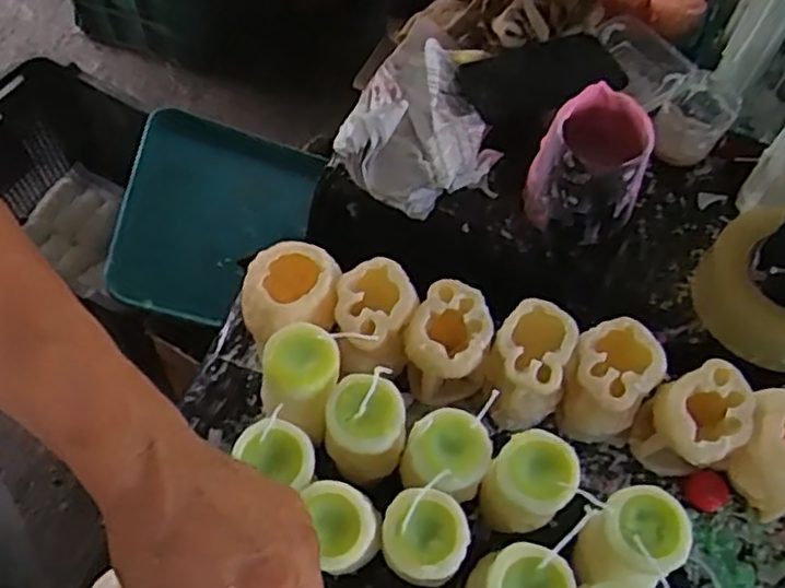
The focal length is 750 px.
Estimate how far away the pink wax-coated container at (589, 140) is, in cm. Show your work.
Endpoints: (596, 82), (543, 228)
Physical span: about 13.5 cm
Apparent span = sqrt((596 - 543)^2 + (228 - 82)^2) = 155 px
Distance = focal length * physical span / apparent span = 750 * 13.5 / 155 = 65.3 cm
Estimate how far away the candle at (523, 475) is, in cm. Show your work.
Endpoints: (527, 429), (526, 533)
Physical span: about 6.8 cm
Apparent span = sqrt((527 - 526)^2 + (533 - 429)^2) = 104 px
Distance = focal length * physical span / apparent span = 750 * 6.8 / 104 = 49.0 cm
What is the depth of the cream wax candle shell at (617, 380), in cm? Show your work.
Endpoints: (642, 324), (563, 434)
Physical span: about 10.3 cm
Apparent span = sqrt((642 - 563)^2 + (434 - 324)^2) = 135 px
Distance = focal length * physical span / apparent span = 750 * 10.3 / 135 = 57.2 cm
